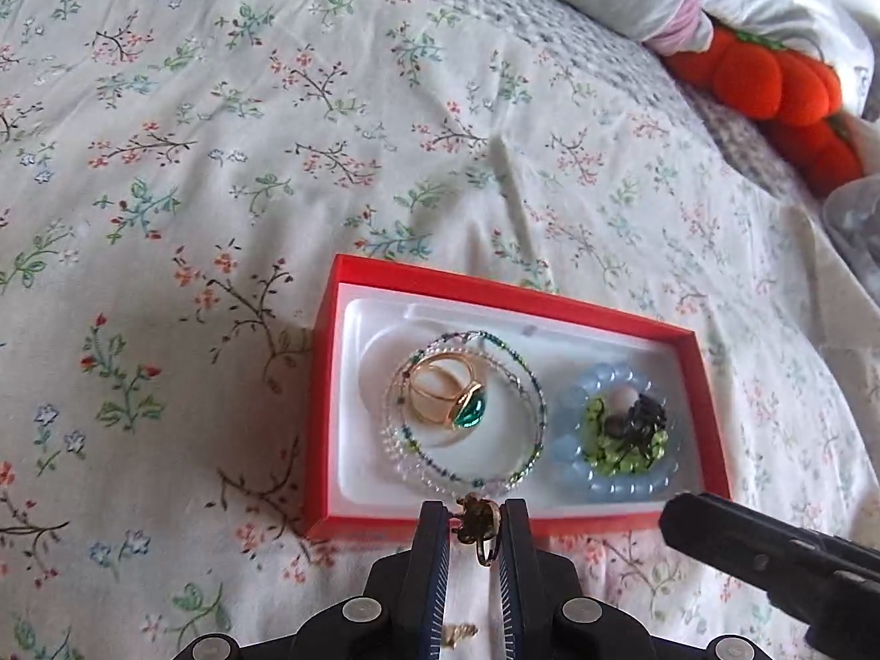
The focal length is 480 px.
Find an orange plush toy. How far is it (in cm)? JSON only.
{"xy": [785, 89], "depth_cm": 55.9}
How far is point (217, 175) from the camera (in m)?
0.204
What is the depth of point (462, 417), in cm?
17.3
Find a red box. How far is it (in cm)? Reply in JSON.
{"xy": [347, 269], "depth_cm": 16.5}
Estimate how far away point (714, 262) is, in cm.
42.9
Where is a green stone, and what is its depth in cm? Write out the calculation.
Location: (469, 415)
Edge pixels: (459, 428), (485, 395)
Size in the image = sqrt((485 - 459)^2 + (428 - 395)^2) = 42 px
Real size: about 1.5 cm
Distance from the camera = focal length * real size / size in the image = 480 * 1.5 / 42 = 17.1 cm
